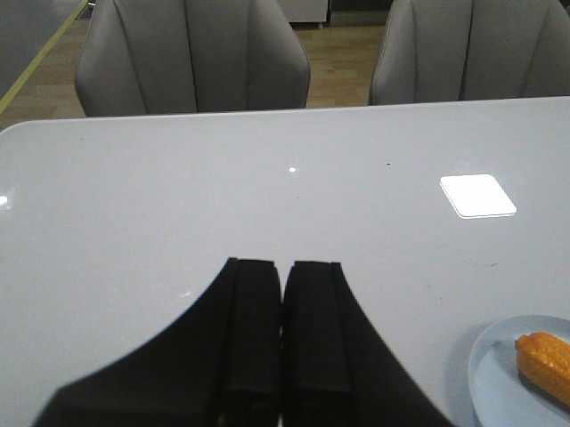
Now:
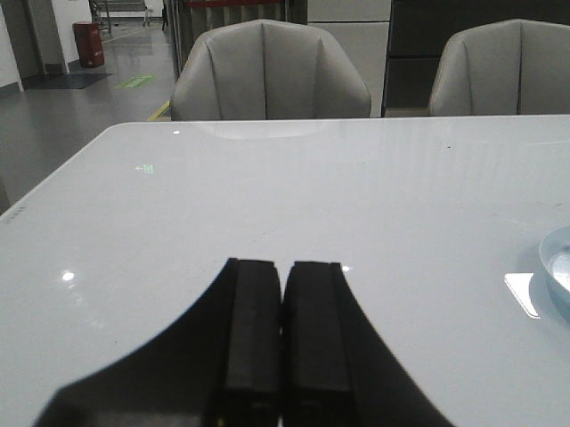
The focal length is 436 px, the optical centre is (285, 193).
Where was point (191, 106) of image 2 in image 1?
[101, 81]
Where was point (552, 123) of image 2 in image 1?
[496, 116]
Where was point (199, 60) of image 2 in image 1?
[106, 21]
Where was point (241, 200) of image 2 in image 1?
[158, 274]
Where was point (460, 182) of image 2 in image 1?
[396, 230]
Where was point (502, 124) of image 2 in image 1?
[445, 120]
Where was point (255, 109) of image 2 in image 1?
[180, 75]
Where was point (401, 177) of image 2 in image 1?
[335, 221]
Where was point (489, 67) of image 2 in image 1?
[437, 33]
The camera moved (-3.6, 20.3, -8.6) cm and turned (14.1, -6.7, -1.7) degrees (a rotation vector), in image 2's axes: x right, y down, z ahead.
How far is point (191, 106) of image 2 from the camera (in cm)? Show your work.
In image 1: (101, 81)
Lens distortion: small
With the camera's turn undone = (101, 81) rotated by (-14.1, 6.7, 1.7) degrees = (165, 189)
Disparity in y = 189 - 106 = 83 px
Pixels from centre = 189 - 193 = -4 px
Depth = (focal length × move down - pixels from centre × move ahead) / disparity = (436 × 20.3 - (-4) × (-8.6)) / 83 = (8850.8 - 34.4) / 83 = 8816.4 / 83 = 106.2 cm
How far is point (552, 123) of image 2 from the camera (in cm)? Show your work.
In image 1: (496, 116)
Lens distortion: small
With the camera's turn undone = (496, 116) rotated by (-14.1, 6.7, 1.7) degrees = (561, 230)
Disparity in y = 230 - 123 = 107 px
Pixels from centre = 230 - 193 = 37 px
Depth = (focal length × move down - pixels from centre × move ahead) / disparity = (436 × 20.3 - 37 × (-8.6)) / 107 = (8850.8 - (-318.2)) / 107 = 9169 / 107 = 85.7 cm
